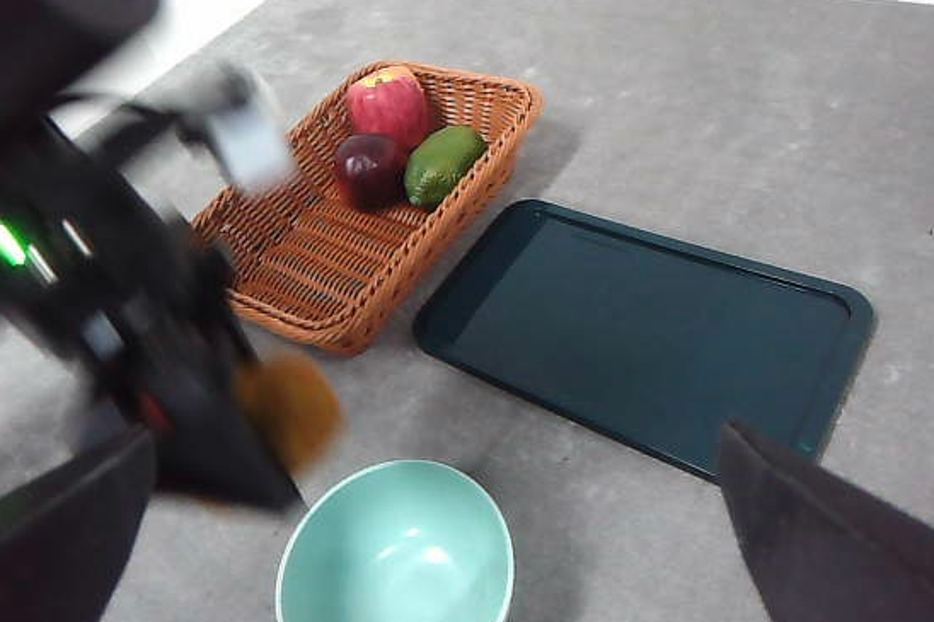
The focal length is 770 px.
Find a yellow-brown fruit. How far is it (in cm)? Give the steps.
Location: (290, 413)
Opposite edges: (261, 360), (326, 452)
Size in the image = sqrt((326 - 261)**2 + (452 - 360)**2) = 113 px
Physical size ~ 4.6 cm
Depth = focal length * physical size / size in the image = 770 * 4.6 / 113 = 31.3 cm
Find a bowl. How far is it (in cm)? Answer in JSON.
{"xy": [396, 575], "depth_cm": 43.1}
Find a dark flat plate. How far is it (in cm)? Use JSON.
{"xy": [643, 334], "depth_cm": 50.6}
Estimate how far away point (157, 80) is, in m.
0.910
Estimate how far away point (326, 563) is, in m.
0.422
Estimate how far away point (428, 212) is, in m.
0.615
